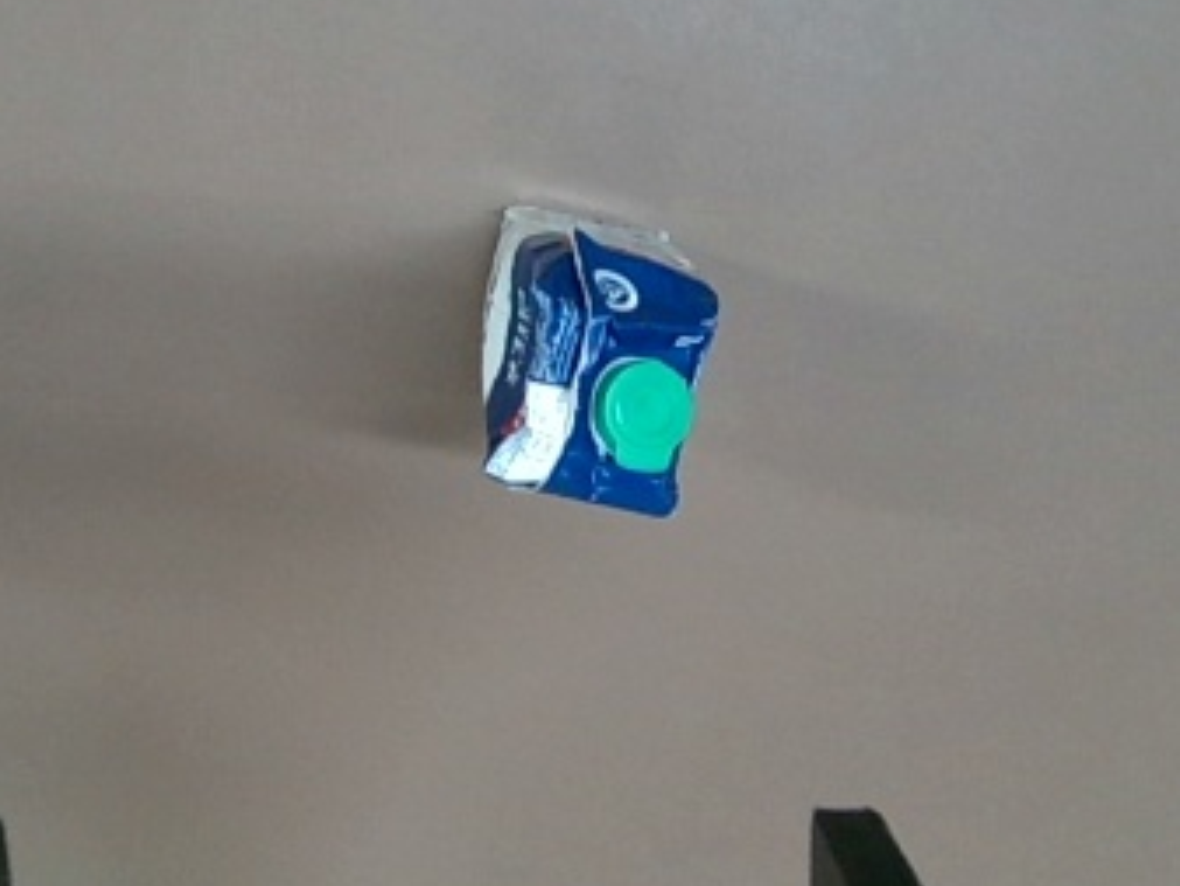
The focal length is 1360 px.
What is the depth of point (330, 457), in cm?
63.6
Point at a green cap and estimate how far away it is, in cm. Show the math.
Position in the image: (646, 407)
Edge pixels: (642, 362), (642, 471)
Apparent size = 471 - 362 = 109 px
True size ~ 3.5 cm
Depth = focal length * true size / apparent size = 1360 * 3.5 / 109 = 43.7 cm
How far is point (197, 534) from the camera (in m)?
0.642
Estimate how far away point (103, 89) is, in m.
0.604
